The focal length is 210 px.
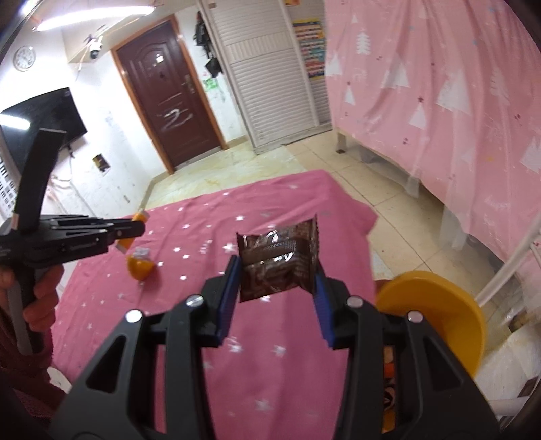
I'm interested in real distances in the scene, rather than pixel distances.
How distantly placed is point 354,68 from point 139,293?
5.109 feet

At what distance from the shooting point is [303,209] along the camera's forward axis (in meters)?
0.258

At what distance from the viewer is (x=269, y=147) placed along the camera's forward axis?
2.221 m

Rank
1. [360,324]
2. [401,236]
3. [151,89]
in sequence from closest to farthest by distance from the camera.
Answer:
[360,324] → [401,236] → [151,89]

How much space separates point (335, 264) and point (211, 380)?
16.0 centimetres

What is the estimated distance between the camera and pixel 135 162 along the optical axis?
2246 millimetres

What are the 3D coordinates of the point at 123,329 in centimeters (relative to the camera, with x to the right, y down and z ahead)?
(-5.5, 4.2, 5.2)

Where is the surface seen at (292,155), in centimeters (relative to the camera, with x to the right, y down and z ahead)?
(17.5, -57.9, 202.0)

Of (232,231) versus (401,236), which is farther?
(401,236)

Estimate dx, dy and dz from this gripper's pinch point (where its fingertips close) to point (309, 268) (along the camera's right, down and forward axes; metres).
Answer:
(0.019, -0.006, -0.015)

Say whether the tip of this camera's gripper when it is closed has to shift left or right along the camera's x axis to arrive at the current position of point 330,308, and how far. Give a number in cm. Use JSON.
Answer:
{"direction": "right", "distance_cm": 2.1}

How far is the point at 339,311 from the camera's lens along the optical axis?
0.073m

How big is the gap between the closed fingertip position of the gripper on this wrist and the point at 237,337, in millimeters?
87

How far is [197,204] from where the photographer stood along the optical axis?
1.116 feet

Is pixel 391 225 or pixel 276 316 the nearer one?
pixel 276 316

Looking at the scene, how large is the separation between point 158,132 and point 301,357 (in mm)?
2948

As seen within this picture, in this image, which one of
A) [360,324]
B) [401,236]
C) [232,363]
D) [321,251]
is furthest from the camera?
[401,236]

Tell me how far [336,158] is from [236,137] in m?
1.505

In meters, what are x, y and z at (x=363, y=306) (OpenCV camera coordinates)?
(0.036, 0.037, 0.072)

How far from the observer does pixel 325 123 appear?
87.08 inches

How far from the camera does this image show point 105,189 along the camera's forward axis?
4.943 feet

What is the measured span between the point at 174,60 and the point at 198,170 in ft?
4.964

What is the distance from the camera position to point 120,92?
1758mm

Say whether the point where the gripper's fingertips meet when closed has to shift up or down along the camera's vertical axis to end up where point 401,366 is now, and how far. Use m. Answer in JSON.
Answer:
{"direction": "down", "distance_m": 0.017}

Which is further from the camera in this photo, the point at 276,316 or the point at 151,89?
the point at 151,89

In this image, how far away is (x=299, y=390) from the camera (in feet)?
0.372

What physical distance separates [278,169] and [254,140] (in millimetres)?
517
